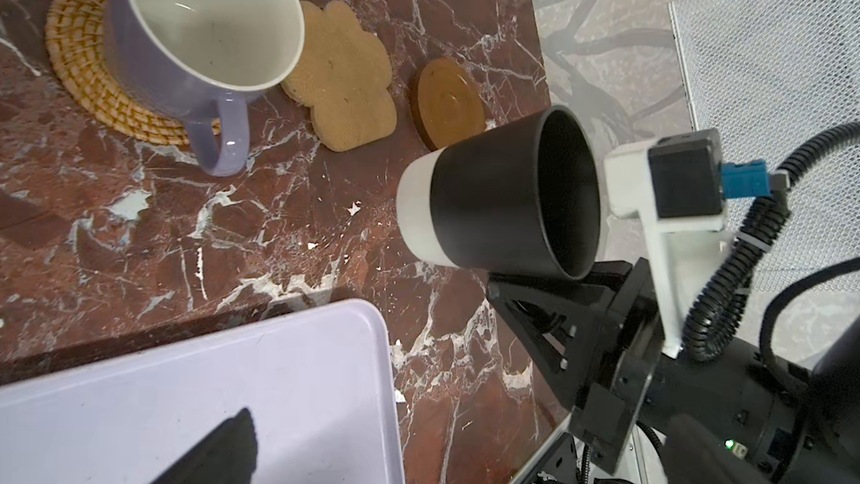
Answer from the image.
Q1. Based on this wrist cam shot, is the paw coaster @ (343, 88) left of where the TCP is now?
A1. yep

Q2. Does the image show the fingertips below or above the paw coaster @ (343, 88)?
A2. below

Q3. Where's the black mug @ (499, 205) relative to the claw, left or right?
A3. right

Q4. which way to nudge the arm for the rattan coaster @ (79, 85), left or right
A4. left

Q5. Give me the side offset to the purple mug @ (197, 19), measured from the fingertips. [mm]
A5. 170 mm to the left

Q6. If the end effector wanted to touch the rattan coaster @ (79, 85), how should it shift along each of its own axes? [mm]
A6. 213 mm to the left / 34 mm up / 184 mm forward

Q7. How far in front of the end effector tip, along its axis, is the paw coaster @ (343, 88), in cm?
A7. 31.3 cm

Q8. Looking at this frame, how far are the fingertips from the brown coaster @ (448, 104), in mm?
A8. 406 mm

